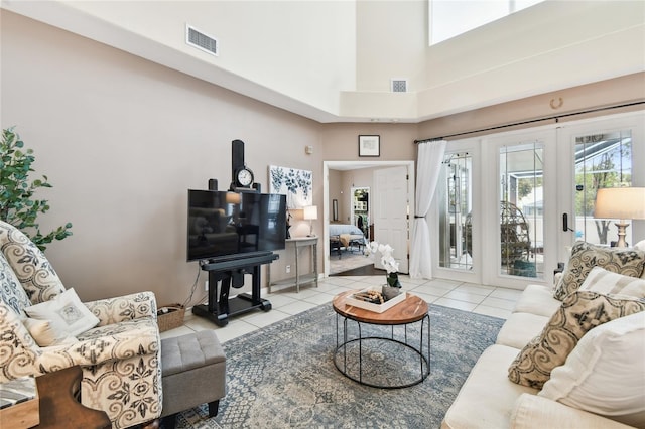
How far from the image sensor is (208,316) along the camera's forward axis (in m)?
3.34

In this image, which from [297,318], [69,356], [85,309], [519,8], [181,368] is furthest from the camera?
[519,8]

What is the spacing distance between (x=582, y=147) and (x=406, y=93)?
2.57m

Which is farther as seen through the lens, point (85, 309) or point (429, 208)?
point (429, 208)

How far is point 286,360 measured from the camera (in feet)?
7.99

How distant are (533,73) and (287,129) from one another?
3.55 m

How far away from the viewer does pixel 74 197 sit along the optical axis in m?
2.73

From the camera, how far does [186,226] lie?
334 cm

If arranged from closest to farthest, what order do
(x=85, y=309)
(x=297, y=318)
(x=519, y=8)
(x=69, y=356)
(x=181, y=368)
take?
1. (x=69, y=356)
2. (x=181, y=368)
3. (x=85, y=309)
4. (x=297, y=318)
5. (x=519, y=8)

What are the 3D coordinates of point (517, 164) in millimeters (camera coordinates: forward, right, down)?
(4375, 2972, -760)

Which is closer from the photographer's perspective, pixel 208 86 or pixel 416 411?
pixel 416 411

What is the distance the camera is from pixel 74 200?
2.73 metres

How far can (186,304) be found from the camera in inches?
139

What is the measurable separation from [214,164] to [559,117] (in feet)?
15.5

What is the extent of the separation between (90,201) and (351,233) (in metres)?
6.34

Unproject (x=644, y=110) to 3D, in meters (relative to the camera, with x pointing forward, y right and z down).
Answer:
(3.42, 3.84, -1.24)

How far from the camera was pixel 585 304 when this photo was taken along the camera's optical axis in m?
1.10

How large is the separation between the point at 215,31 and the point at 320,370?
3.63 metres

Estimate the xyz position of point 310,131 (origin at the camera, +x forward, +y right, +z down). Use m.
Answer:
(5.15, -0.21, -1.49)

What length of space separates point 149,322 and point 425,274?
437 cm

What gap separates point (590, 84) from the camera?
373cm

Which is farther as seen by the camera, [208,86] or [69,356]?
[208,86]

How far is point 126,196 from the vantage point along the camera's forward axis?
3029 millimetres
